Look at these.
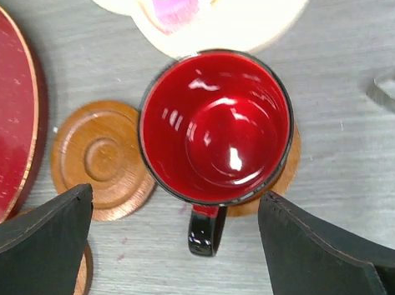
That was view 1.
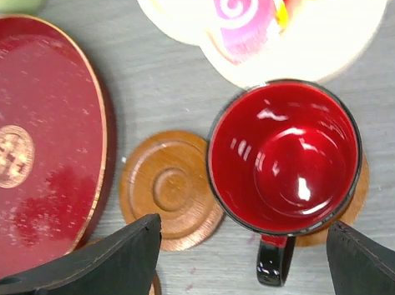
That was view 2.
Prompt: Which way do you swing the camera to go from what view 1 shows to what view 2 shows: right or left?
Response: left

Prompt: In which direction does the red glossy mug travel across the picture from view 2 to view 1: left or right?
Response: left

